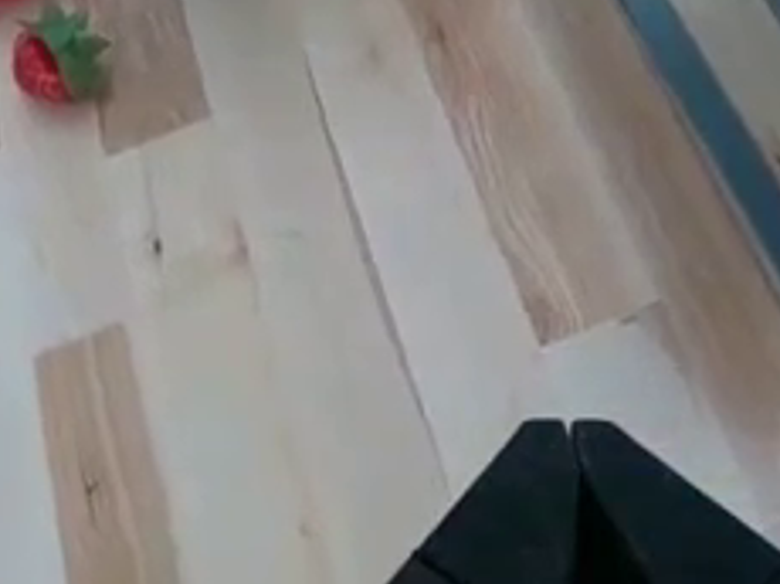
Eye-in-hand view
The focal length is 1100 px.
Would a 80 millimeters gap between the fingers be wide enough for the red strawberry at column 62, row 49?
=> yep
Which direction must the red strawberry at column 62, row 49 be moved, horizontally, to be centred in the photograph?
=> right
